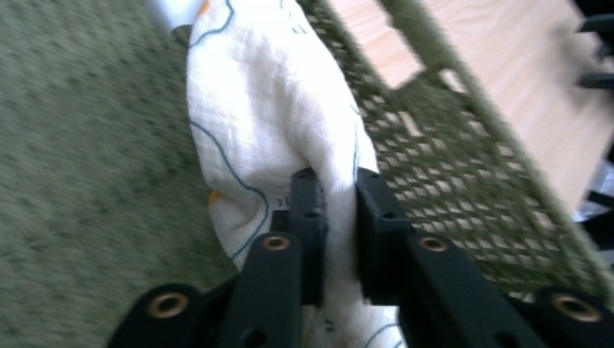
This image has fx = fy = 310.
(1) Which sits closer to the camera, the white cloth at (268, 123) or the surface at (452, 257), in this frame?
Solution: The surface at (452, 257).
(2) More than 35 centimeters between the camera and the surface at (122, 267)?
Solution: No.
